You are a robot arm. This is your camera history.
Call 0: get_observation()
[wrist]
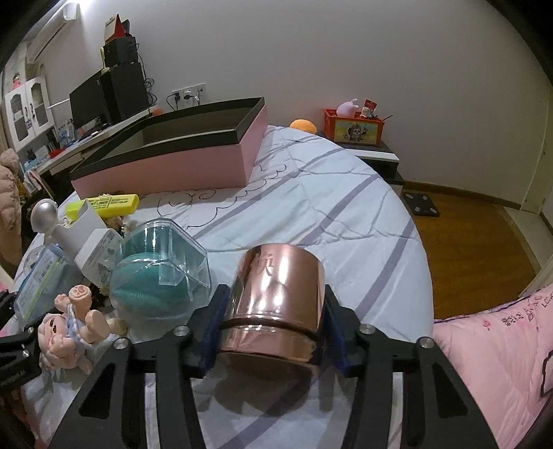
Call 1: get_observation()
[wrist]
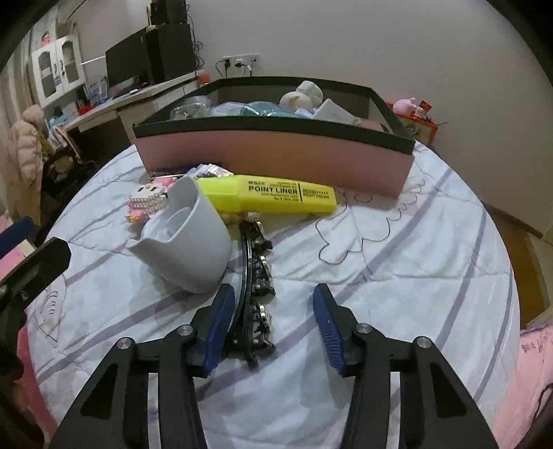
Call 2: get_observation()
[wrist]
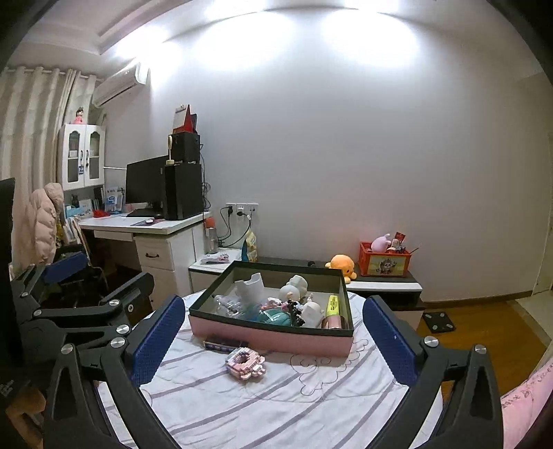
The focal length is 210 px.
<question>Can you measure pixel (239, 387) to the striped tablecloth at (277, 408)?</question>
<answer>About 6.2 centimeters, straight-line.</answer>
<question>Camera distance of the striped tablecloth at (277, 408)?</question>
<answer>I'd say 20.9 centimeters.</answer>
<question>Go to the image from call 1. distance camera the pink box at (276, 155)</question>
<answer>The pink box at (276, 155) sits about 17.0 centimeters away.</answer>
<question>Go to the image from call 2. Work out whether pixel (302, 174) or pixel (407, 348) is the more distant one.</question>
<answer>Pixel (302, 174) is more distant.</answer>
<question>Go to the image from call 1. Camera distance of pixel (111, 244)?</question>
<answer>I'd say 14.4 centimeters.</answer>
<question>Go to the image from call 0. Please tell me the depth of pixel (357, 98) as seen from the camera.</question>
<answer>Around 104.0 centimeters.</answer>
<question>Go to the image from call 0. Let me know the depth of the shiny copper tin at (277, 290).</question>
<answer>That's 8.1 centimeters.</answer>
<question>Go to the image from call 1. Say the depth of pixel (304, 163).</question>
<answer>That's 17.0 centimeters.</answer>
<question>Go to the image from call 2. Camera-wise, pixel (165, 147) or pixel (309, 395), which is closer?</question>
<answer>Pixel (309, 395) is closer.</answer>
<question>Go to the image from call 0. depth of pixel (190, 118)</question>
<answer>About 35.7 centimeters.</answer>
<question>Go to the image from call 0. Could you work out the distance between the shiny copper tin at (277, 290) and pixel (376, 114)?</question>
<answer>Straight line: 145.4 centimeters.</answer>
